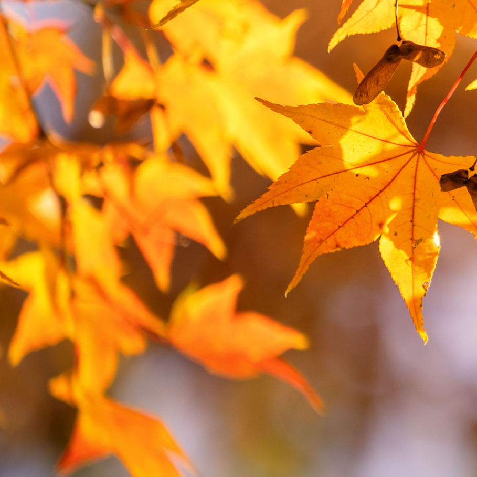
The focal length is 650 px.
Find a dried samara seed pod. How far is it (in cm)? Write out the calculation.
Pixel: (391, 66)
Endpoints: (352, 96), (436, 48)
Size in the image = √((436 − 352)² + (96 − 48)²) = 97 px
Physical size ≈ 2.6 cm
Distance from the camera = focal length × physical size ÷ size in the image = 650 × 2.6 ÷ 97 = 17.4 cm
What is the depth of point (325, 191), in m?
0.184
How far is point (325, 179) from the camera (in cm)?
18.5
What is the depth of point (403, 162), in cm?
19.3
